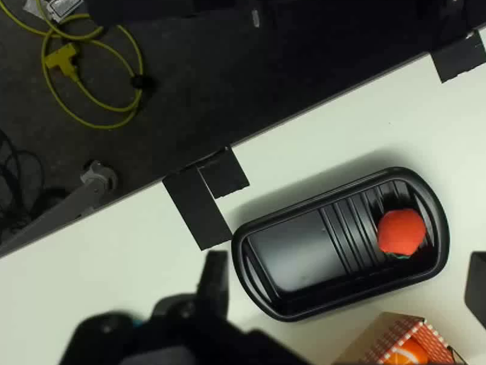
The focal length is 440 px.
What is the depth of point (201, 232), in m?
0.587
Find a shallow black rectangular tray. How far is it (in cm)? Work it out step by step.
Position in the image: (313, 266)
Endpoints: (243, 285), (442, 210)
Size in the image = √((442 − 243)² + (285 − 210)²) = 213 px
Real size ≈ 26.1 cm
Depth = focal length × real size ÷ size in the image = 440 × 26.1 ÷ 213 = 53.9 cm
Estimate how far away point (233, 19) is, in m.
1.261
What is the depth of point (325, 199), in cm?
51.1
